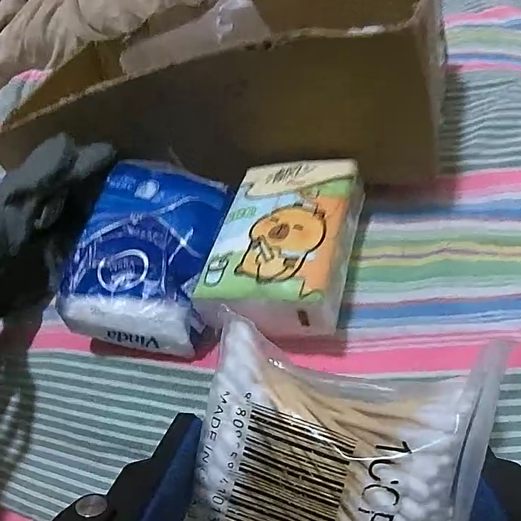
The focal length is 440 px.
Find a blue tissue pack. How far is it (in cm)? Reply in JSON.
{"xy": [136, 264], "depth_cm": 15.0}
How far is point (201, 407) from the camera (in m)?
0.146
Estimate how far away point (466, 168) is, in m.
0.177
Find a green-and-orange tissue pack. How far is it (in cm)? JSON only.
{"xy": [286, 250], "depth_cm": 13.5}
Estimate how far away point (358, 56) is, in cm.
12.7
